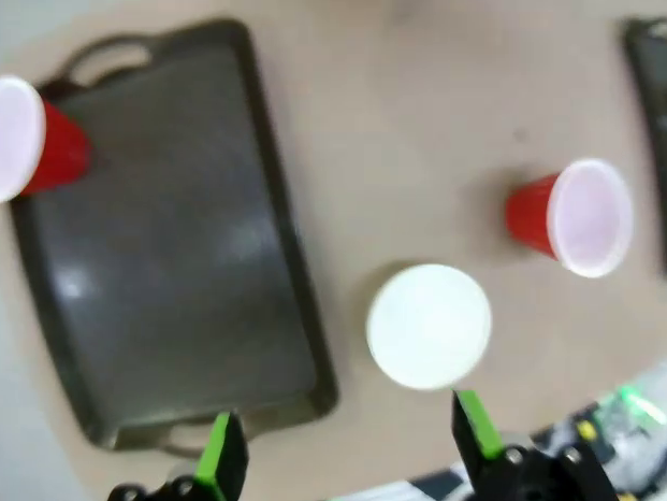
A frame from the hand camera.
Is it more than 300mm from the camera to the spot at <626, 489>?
yep
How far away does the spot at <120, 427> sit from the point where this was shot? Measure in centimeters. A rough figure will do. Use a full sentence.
Looking through the camera, the spot at <120, 427> is about 36cm away.
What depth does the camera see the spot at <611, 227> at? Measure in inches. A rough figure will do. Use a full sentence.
In camera coordinates, the spot at <611, 227> has a depth of 11in.
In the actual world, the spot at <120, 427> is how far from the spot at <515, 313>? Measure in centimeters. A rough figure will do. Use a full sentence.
Measured in 3D, the distance from the spot at <120, 427> to the spot at <515, 313> is 45cm.
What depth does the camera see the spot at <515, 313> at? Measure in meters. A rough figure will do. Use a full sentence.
The spot at <515, 313> lies at roughly 0.39m from the camera.
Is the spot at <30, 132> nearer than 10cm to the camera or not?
nope
